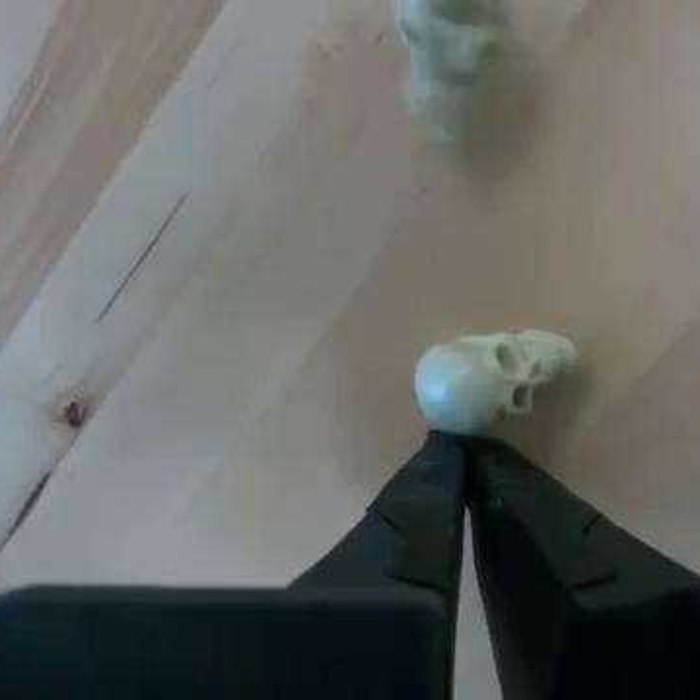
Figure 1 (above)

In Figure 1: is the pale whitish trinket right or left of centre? right
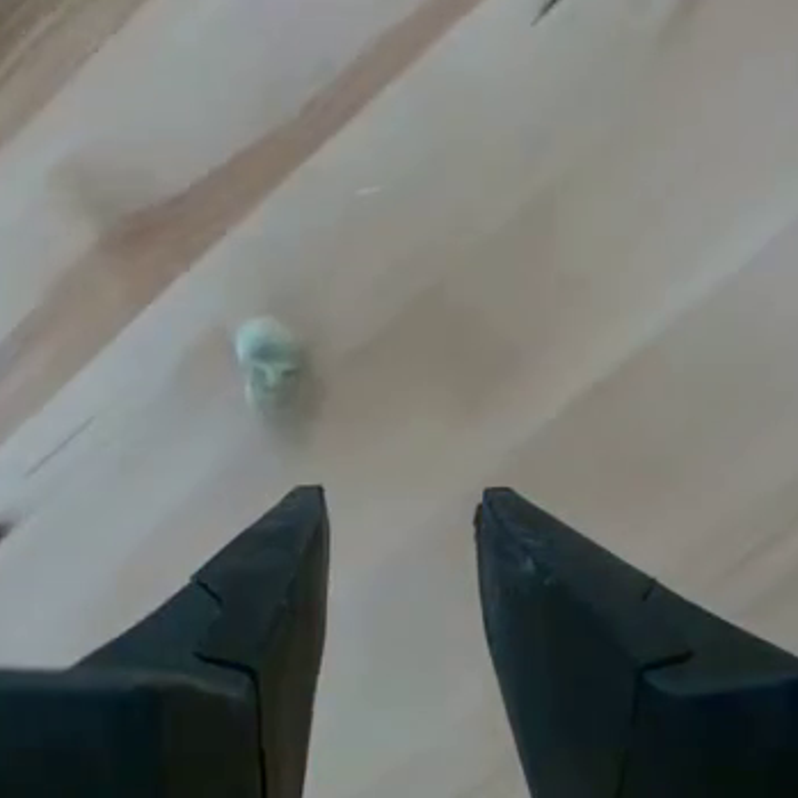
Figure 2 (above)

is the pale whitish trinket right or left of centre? left
